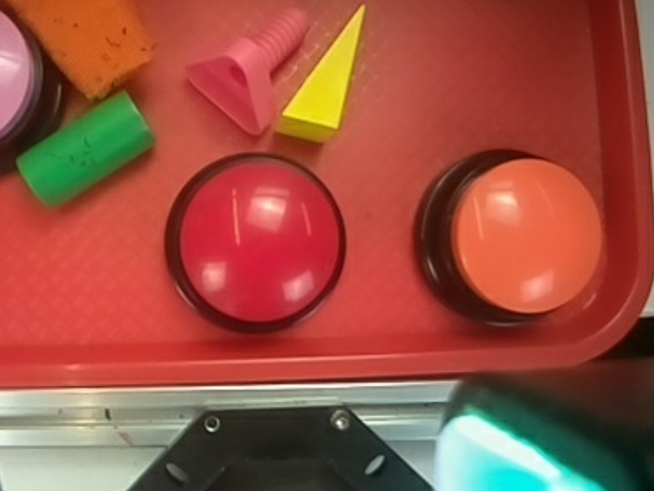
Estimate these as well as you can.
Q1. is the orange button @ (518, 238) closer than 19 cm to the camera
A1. Nope

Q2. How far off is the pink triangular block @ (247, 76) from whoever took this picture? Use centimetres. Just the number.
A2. 24.9

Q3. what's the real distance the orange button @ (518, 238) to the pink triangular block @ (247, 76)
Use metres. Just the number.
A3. 0.143

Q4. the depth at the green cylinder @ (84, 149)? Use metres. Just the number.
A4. 0.253

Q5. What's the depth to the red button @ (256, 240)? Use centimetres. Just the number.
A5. 25.8

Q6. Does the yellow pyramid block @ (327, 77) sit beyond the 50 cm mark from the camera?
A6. Nope

